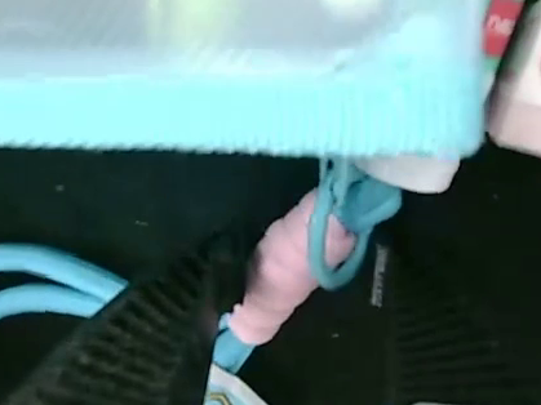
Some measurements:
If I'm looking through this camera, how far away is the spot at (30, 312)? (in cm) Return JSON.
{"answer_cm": 14.0}
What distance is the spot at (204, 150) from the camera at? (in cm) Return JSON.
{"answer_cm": 11.9}
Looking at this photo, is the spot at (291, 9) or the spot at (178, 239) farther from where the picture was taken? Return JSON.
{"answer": "spot at (178, 239)"}
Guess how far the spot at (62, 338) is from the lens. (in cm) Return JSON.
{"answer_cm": 14.2}
